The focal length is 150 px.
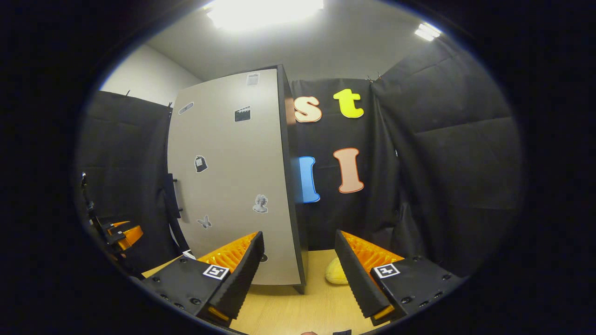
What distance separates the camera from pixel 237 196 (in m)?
0.347

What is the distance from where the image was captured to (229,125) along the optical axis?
13.45 inches

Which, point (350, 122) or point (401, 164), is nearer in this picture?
point (401, 164)

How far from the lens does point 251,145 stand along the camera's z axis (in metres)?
0.342

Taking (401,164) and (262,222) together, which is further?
(401,164)

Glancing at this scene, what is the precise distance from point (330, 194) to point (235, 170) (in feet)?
2.091

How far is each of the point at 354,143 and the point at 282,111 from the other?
64.4 centimetres

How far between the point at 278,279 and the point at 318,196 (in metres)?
0.549

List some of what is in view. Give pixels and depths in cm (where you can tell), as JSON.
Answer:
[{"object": "table", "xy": [302, 309]}, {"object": "door", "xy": [233, 186], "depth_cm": 34.7}]

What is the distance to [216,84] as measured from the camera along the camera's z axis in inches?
13.36

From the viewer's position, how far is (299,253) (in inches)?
13.67

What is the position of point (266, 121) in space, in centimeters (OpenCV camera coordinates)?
(-8.0, -13.8, 34.2)

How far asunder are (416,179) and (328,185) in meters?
0.507

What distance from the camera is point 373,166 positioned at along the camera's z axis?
2.750 ft

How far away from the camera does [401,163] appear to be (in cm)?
70.1

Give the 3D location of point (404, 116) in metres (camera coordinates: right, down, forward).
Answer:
(0.581, -0.338, 0.610)

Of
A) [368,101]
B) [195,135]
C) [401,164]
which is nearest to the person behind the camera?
[195,135]

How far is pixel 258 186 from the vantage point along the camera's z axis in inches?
13.59
